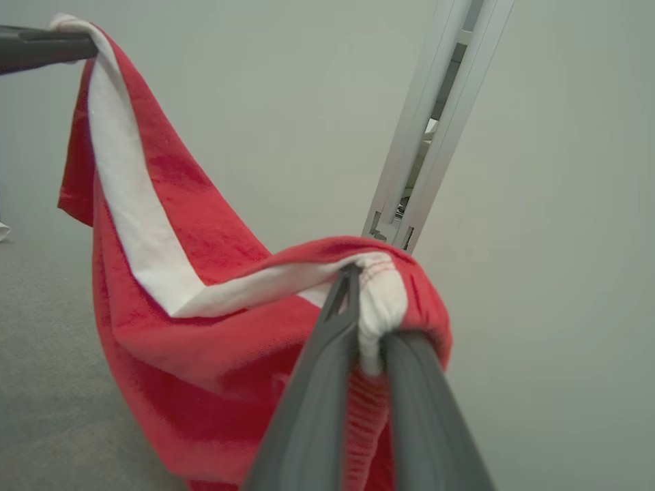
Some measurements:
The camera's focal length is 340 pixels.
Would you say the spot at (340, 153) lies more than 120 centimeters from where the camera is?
No

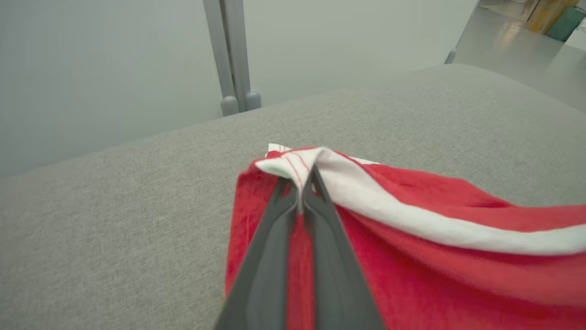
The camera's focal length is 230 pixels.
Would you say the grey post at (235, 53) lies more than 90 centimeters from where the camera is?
No

